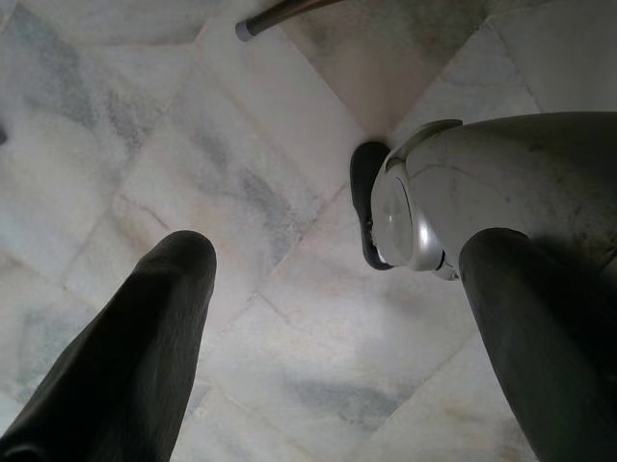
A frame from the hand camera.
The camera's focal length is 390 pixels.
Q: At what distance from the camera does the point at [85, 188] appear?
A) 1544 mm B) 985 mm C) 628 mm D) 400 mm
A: C
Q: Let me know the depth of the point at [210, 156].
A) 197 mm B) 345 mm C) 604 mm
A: C
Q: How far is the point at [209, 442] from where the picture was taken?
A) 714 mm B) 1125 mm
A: A
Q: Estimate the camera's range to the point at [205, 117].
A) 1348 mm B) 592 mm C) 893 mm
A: B
